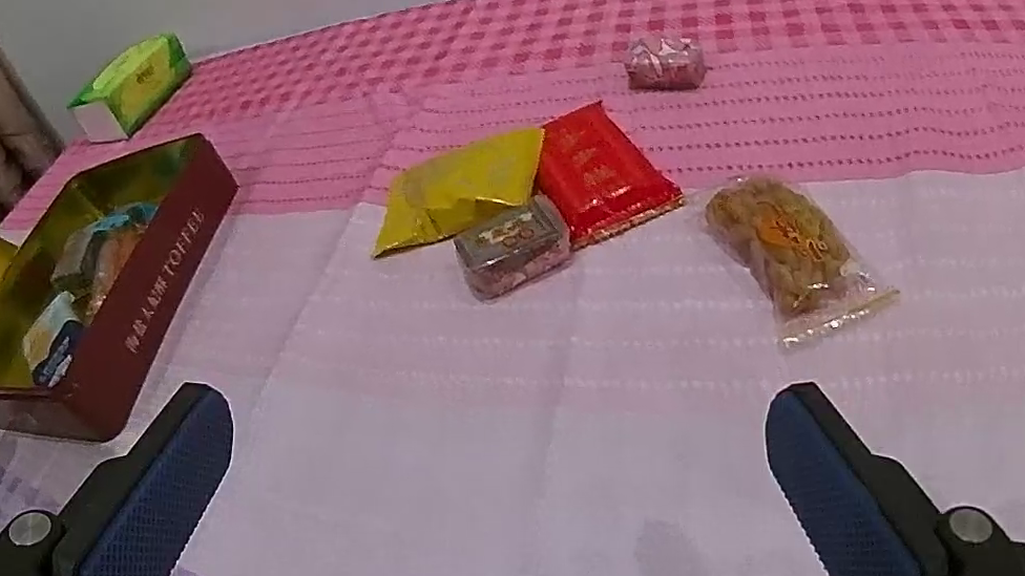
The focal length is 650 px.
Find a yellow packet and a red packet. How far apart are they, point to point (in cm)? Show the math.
Yellow packet: at (457, 188), depth ≈ 35.0 cm
Red packet: at (597, 178), depth ≈ 33.3 cm
Gap in the image plane ≈ 7.4 cm
Depth gap = 35.0 - 33.3 = 1.7 cm
Straight-line distance = √(gap in the image plane² + depth gap²) = √(7.4² + 1.7²) = 7.6 cm
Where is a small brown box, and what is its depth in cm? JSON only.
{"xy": [183, 174], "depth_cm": 40.9}
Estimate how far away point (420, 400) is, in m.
0.276
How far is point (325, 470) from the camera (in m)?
0.261
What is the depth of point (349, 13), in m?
0.660
